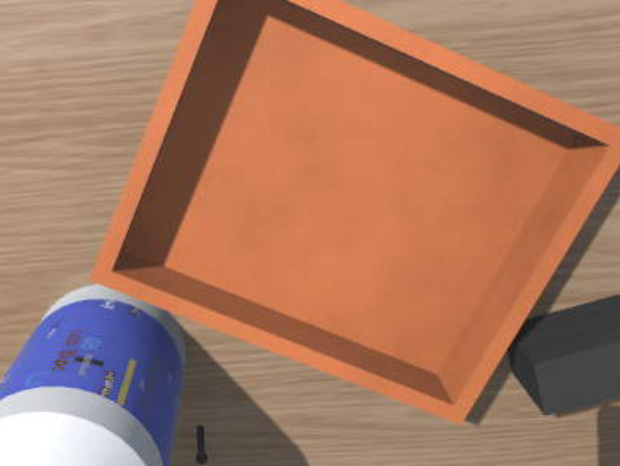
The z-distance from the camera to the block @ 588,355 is 25 cm.
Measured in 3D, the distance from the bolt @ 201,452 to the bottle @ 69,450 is 12 cm.
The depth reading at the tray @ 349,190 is 26 cm.
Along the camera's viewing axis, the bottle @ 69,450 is 17 cm out.
